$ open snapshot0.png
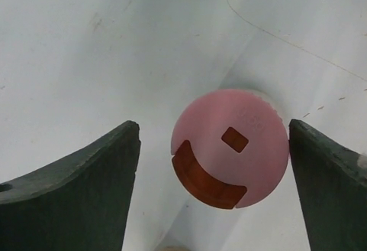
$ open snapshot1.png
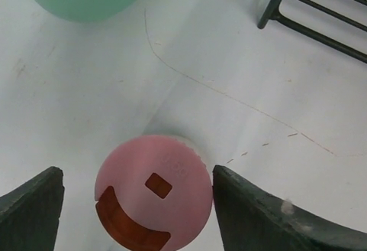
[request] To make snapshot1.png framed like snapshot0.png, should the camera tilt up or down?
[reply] Down
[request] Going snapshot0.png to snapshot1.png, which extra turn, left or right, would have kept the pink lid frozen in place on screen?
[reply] Left
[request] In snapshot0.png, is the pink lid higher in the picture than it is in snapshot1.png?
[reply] Yes
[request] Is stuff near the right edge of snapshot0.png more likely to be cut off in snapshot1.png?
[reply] No
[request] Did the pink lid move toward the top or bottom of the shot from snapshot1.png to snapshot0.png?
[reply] Top
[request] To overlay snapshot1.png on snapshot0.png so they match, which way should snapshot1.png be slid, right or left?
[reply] Right
